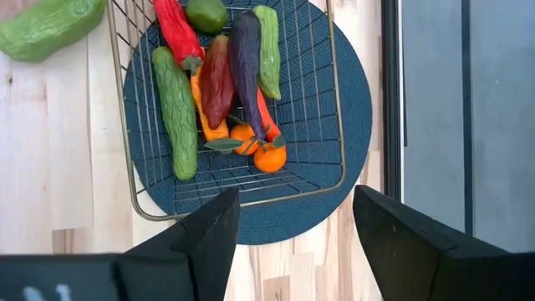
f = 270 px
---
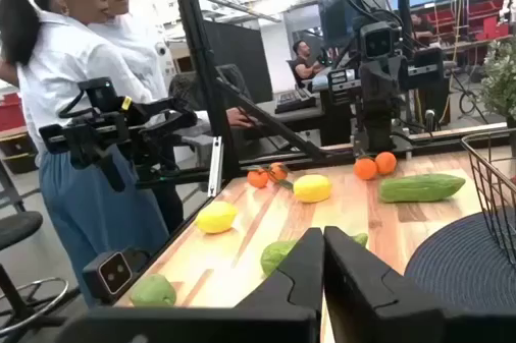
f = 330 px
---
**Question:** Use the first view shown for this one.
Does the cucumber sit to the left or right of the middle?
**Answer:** left

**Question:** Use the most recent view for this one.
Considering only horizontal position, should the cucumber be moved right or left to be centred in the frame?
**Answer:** left

